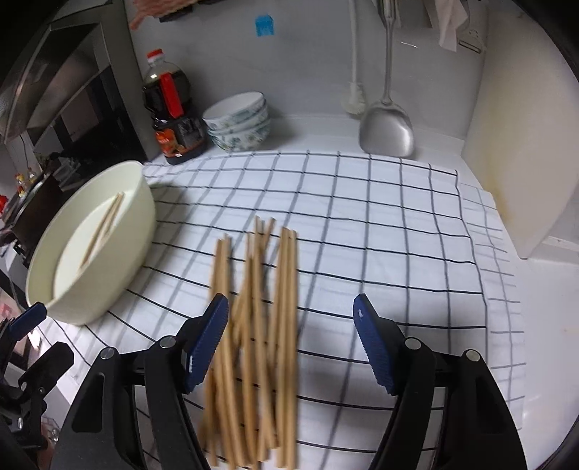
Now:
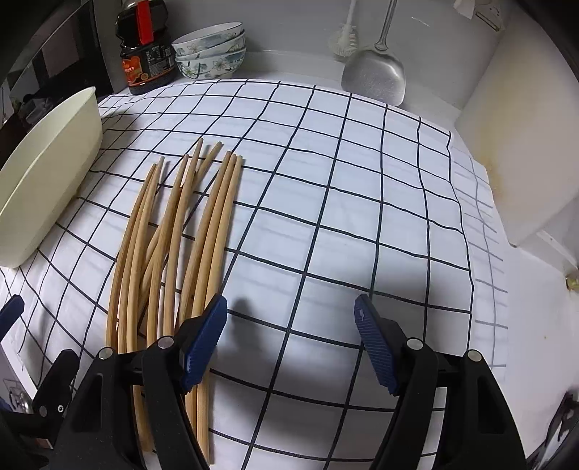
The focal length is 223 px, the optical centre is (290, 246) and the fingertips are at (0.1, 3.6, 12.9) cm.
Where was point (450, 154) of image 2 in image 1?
[459, 192]
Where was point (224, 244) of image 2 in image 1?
[296, 304]
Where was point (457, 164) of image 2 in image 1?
[466, 200]
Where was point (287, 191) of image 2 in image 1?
[335, 256]
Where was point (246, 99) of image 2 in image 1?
[283, 173]
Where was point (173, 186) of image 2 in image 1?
[243, 259]
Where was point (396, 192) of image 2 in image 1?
[417, 242]
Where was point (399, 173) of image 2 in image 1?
[419, 223]
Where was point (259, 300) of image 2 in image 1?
[327, 342]
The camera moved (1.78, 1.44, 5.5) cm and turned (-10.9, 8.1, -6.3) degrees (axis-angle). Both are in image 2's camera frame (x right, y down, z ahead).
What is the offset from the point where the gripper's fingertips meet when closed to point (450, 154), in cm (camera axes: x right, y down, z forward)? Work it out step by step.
In image 1: (459, 192)
Lens distortion: too large to triangulate
Depth by eye ~ 21.1 cm
Right of the camera ~ 20.2 cm
Down from the camera ~ -11.7 cm
Offset = (right, down, depth) - fingertips = (20.2, -11.7, 21.1) - (0.1, 3.6, 12.9) = (20.1, -15.3, 8.2) cm
Between the fingers? no
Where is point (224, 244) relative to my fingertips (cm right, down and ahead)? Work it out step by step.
In image 1: (296, 304)
Lens distortion: small
With the camera's turn undone = (296, 304) rotated by (10.9, -8.1, 6.3) degrees = (261, 259)
Parallax in x = 261 - 224 = 37 px
Pixels from centre = 261 - 290 = -29 px
Depth = (focal length * move right - pixels from centre * move ahead) / parallax = (223 * 1.78 - (-29) * 5.5) / 37 = (396.94 - (-159.5)) / 37 = 556.44 / 37 = 15.0 cm
Right of the camera = (x - centre x) * depth / focal length = (224 - 290) * 15.0 / 223 = -4.4 cm
Down from the camera = (y - centre y) * depth / focal length = (244 - 246) * 15.0 / 223 = -0.1 cm
Offset = (right, down, depth) - fingertips = (-4.4, -0.1, 15.0) - (0.1, 3.6, 12.9) = (-4.5, -3.7, 2.1) cm
Between the fingers? no
